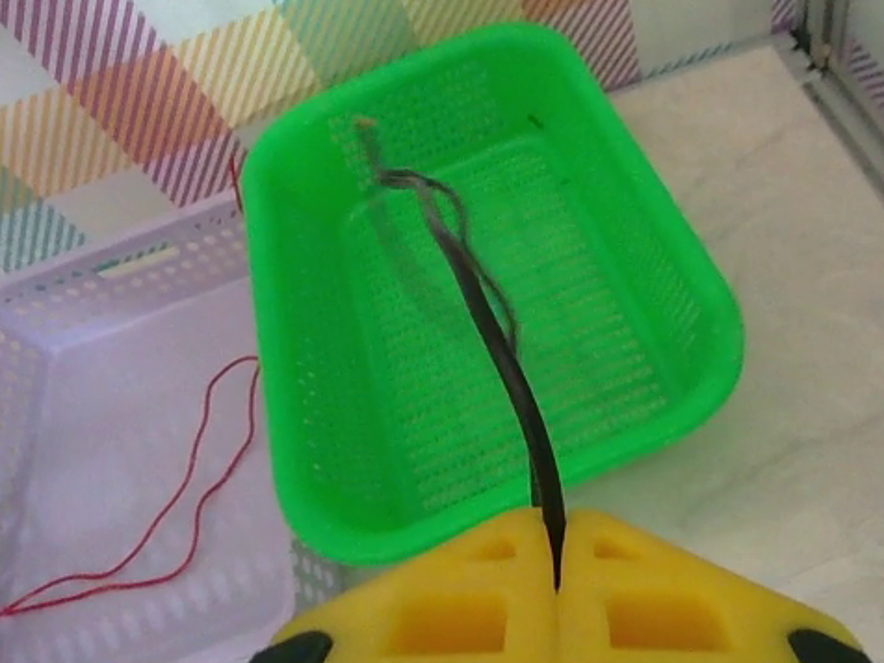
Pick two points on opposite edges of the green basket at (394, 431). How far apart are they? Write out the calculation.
True size: about 26.2 cm
Edge pixels: (264, 368), (668, 193)
Apparent size = sqrt((668 - 264)^2 + (368 - 193)^2) = 440 px
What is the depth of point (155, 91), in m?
0.568
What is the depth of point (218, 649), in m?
0.361
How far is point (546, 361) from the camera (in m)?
0.499
